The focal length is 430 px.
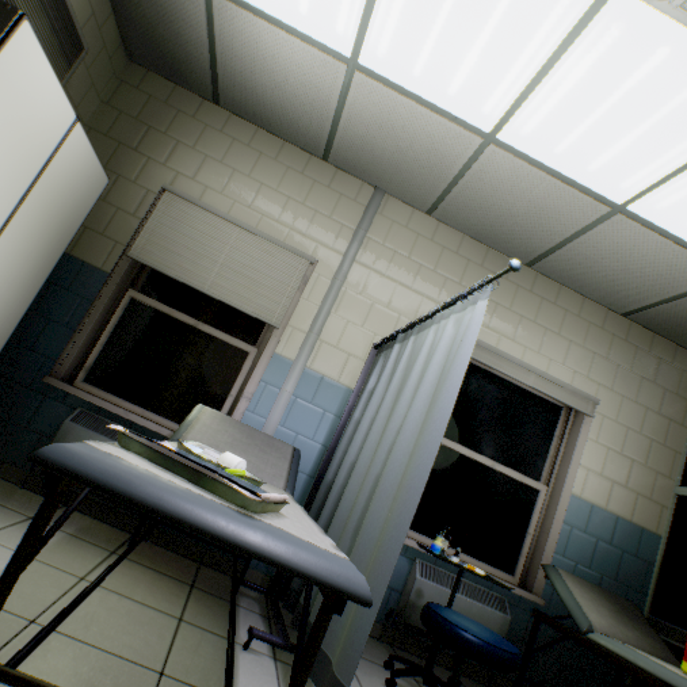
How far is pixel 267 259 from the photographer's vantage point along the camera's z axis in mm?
3453

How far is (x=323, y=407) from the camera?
132 inches

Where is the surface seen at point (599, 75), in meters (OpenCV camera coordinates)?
(1.30, -1.36, 2.41)

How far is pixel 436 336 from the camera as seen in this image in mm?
2128

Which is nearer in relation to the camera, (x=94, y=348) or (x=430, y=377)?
(x=430, y=377)

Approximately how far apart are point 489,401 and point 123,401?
9.91 ft

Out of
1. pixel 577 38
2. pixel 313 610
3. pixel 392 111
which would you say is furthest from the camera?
pixel 392 111

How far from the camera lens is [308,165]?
379 centimetres

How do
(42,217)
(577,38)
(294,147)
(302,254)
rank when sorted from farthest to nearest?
(294,147), (302,254), (42,217), (577,38)

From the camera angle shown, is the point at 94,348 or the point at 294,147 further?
the point at 294,147

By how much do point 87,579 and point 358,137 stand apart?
334 cm

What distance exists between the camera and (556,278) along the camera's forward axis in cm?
402

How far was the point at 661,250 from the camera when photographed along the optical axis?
10.8ft

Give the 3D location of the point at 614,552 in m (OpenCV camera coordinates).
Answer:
(2.23, 1.73, 3.64)

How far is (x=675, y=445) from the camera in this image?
157 inches

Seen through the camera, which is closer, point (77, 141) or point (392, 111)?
point (77, 141)

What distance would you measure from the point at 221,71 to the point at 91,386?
256cm

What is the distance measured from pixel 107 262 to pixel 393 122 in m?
2.33

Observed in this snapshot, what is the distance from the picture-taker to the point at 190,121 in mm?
3631

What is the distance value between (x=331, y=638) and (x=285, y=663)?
0.65 metres

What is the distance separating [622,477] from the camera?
3.81 meters

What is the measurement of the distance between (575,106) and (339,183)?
71.0 inches

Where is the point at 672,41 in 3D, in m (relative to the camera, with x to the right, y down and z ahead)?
(1.49, -1.36, 2.17)
